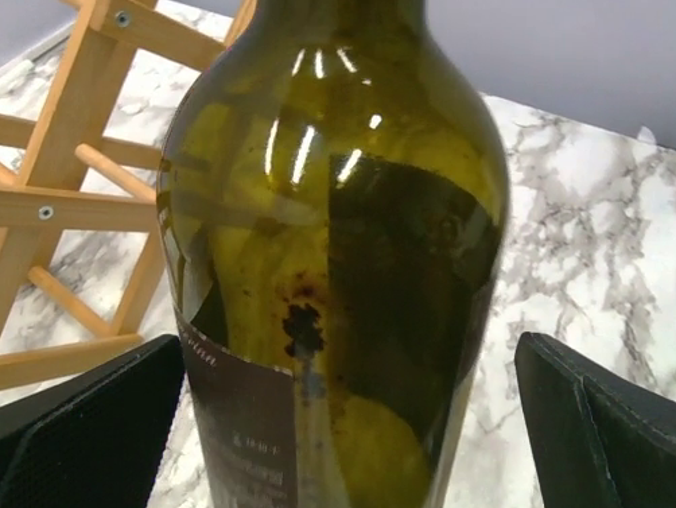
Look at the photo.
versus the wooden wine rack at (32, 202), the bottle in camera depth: closer
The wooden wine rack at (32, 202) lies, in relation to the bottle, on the left side of it in the image.
